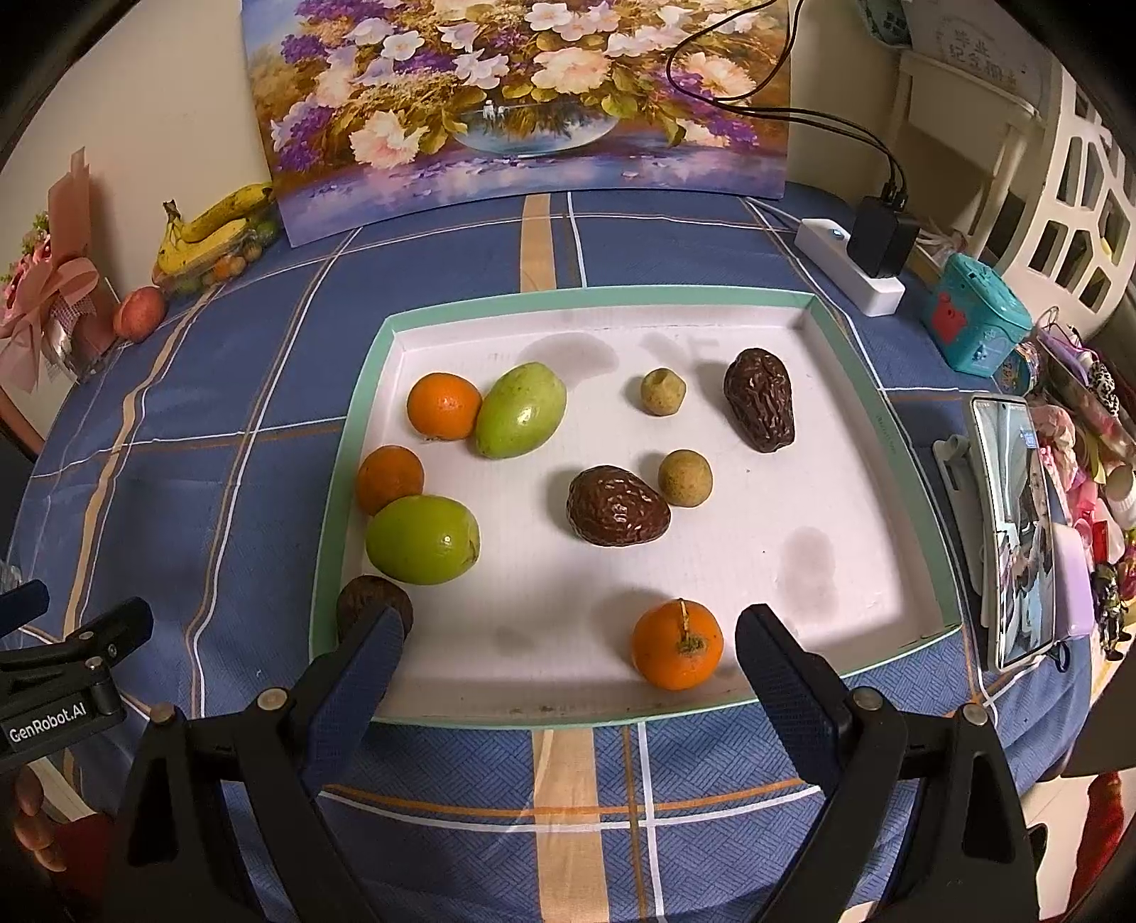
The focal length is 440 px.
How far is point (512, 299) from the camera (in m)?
0.247
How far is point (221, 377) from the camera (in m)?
0.281
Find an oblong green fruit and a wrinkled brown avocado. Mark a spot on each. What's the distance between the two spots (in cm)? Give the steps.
Oblong green fruit: pixel (520, 410), depth ~ 19.6 cm
Wrinkled brown avocado: pixel (618, 506), depth ~ 17.4 cm
Gap across the image ~ 6.0 cm
Depth gap = 19.6 - 17.4 = 2.2 cm
Distance = sqrt(gap across the image**2 + depth gap**2) = sqrt(6.0**2 + 2.2**2) = 6.4 cm
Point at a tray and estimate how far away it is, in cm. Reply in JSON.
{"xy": [341, 512], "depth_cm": 19.0}
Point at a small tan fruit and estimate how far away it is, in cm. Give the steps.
Position in the image: (684, 478)
Edge pixels: (685, 449), (685, 508)
Apparent size = 508 - 449 = 59 px
Real size ~ 2.6 cm
Depth = focal length * real size / apparent size = 440 * 2.6 / 59 = 19.4 cm
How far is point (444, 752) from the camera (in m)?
0.152
